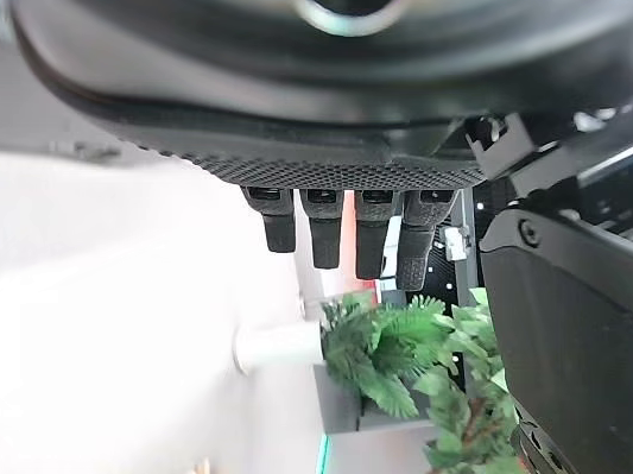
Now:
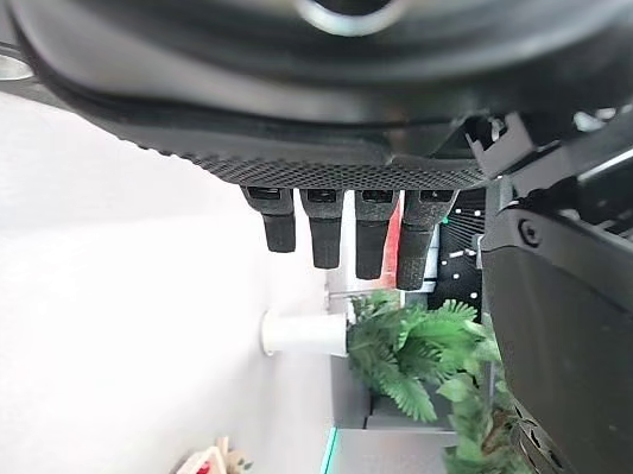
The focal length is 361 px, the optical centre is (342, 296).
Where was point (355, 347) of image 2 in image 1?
[331, 353]
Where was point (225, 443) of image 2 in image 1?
[205, 468]
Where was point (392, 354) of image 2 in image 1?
[367, 356]
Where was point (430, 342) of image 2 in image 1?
[403, 339]
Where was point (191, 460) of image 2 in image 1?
out of view
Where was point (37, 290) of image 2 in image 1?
out of view
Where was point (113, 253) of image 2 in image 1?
[60, 286]
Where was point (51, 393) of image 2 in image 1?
[4, 442]
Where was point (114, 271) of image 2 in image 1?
[63, 305]
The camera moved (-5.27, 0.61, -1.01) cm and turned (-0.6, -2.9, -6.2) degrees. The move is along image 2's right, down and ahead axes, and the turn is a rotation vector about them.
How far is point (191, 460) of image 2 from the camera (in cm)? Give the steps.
In image 1: out of view, so can't triangulate
Depth by eye ≈ 121.9 cm
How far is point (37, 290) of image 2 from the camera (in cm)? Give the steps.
In image 1: out of view, so can't triangulate
Depth by eye ≈ 74.3 cm
